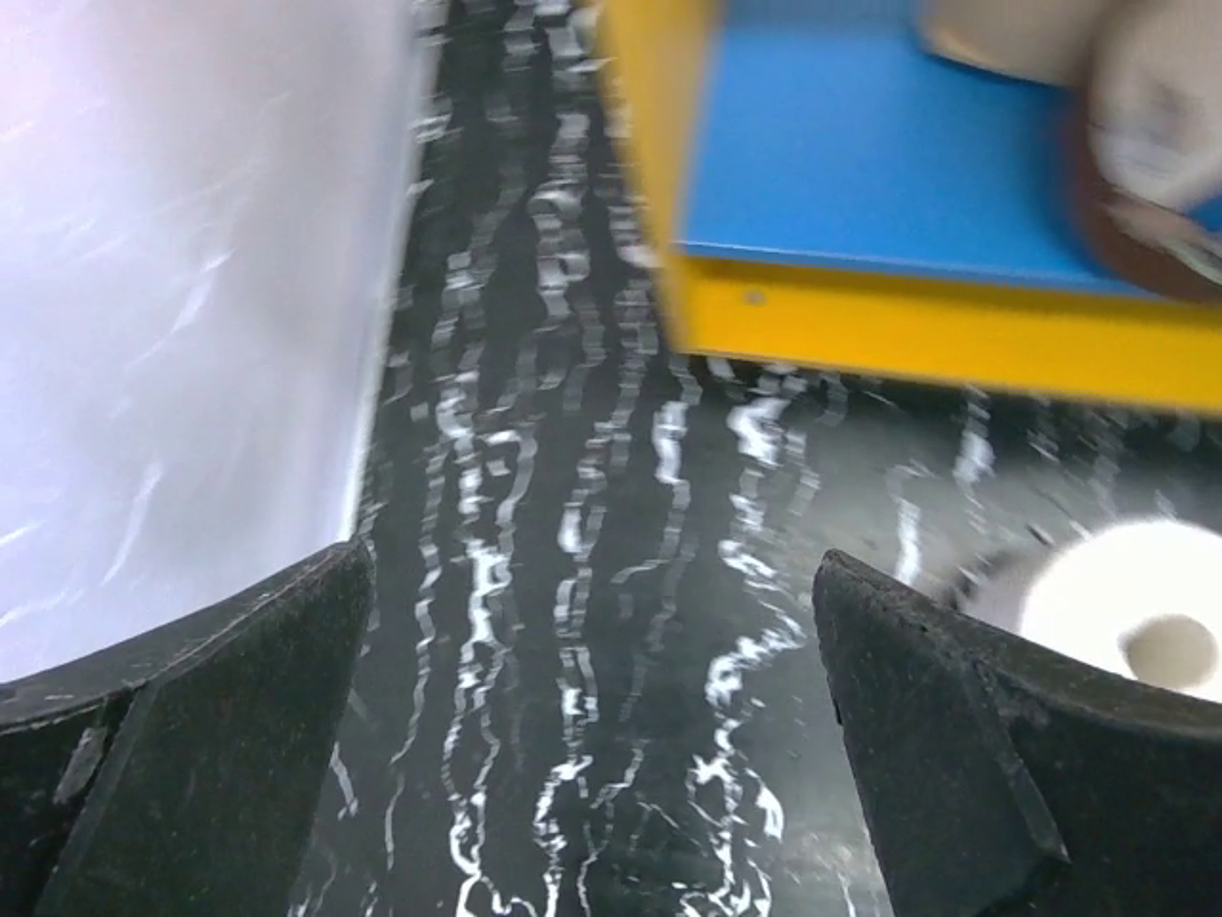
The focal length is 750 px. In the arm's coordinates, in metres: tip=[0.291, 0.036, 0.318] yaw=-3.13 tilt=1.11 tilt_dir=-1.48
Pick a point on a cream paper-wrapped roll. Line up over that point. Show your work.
Cream paper-wrapped roll: at (1028, 39)
Spot straight below the gripper: (679, 612)
Offset right in the picture ~ 0.153 m
Offset up in the picture ~ 0.217 m
Picture right, in the arm's axes = (cos(yaw), sin(yaw)) = (cos(-3.13), sin(-3.13)) = (-1.000, -0.012)
Picture up, in the arm's axes = (-sin(yaw), cos(yaw)) = (0.012, -1.000)
Move = offset right * picture right + offset up * picture up = 0.153 * (-1.000, -0.012) + 0.217 * (0.012, -1.000) = (-0.150, -0.219) m
Goal = tip + move = (0.291, 0.036) + (-0.150, -0.219) = (0.141, -0.183) m
Length of the move = sqrt((-0.150)**2 + (-0.219)**2) = 0.265 m
Lined up already (within 0.02 m)? 0.265 >= 0.02, so no
